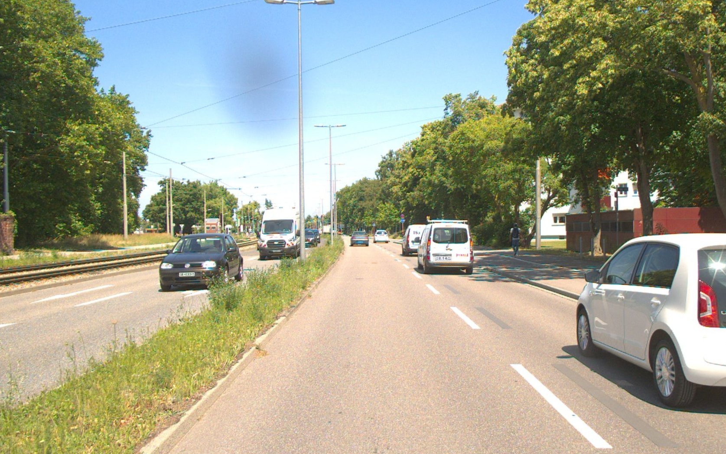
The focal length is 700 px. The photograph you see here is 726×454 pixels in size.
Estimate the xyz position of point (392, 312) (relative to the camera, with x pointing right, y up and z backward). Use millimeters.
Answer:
(556, -1533, -13139)

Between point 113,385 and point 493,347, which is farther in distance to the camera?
point 493,347

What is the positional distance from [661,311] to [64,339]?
8291 mm

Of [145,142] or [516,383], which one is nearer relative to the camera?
[516,383]

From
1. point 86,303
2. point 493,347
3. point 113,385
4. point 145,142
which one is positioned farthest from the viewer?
point 145,142

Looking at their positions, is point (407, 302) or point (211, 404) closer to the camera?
point (211, 404)

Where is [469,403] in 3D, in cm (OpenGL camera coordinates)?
(95, -151, -624)

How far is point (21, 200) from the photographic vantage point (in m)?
50.6

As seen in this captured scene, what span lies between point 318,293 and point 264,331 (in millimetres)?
7372

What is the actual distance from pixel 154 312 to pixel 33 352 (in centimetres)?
428

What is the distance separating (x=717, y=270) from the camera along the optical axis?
5.53 metres

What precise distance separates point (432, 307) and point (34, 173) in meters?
54.9

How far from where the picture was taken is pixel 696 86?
19.8 m

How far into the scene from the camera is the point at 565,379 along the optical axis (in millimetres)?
7310

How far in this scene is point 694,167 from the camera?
88.2 ft

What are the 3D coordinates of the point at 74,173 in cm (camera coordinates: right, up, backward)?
(-1988, 352, -4907)

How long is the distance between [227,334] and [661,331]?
518cm

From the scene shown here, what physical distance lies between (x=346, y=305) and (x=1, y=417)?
9200mm

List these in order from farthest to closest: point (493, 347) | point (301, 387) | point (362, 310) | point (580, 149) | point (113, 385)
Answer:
1. point (580, 149)
2. point (362, 310)
3. point (493, 347)
4. point (301, 387)
5. point (113, 385)

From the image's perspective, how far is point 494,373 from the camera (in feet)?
25.0

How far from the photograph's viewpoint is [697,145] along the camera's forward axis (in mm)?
25000

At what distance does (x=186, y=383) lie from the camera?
6480mm

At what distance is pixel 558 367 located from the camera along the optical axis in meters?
7.88
